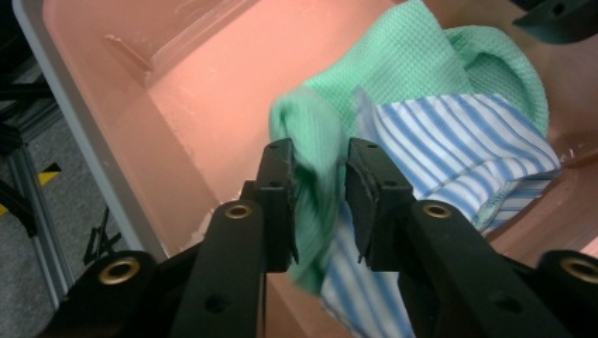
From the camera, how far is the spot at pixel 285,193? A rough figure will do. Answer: approx. 8 centimeters
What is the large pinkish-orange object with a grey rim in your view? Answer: A plastic bin or tub
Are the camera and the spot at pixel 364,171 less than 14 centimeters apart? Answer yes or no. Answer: yes
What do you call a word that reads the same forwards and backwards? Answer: A palindrome
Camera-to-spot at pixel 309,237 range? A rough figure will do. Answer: approx. 11 centimeters
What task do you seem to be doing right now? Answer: Picking up cloths from a bin
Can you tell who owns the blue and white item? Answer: No, I can't tell who owns it from the photo.
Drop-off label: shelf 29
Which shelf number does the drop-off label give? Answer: The label gives shelf 29.
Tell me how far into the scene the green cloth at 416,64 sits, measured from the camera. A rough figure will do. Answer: approx. 16 centimeters
